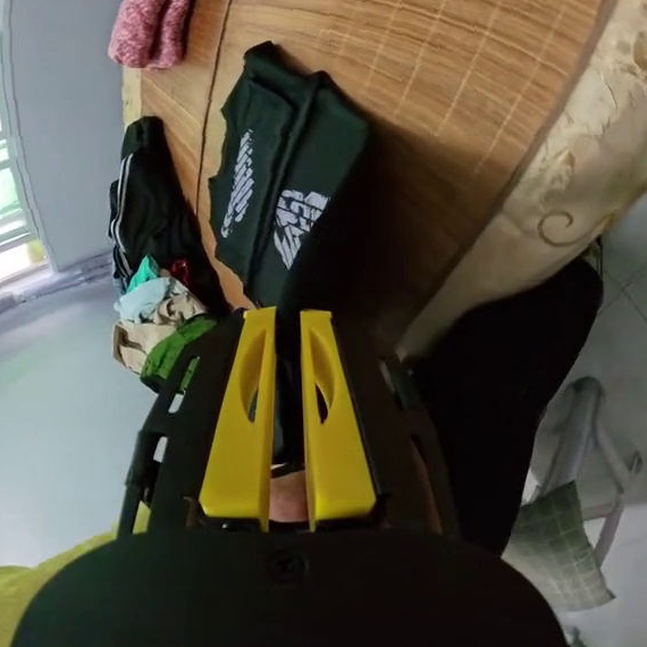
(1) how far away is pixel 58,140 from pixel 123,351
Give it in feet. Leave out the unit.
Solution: 5.4
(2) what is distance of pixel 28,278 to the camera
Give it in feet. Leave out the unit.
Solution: 6.6
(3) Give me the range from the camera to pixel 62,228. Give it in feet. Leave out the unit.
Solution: 6.2
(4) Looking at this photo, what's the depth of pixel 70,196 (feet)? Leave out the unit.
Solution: 5.7
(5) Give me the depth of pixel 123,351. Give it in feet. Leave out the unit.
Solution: 3.5
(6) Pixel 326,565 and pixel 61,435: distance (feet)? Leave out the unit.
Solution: 8.4
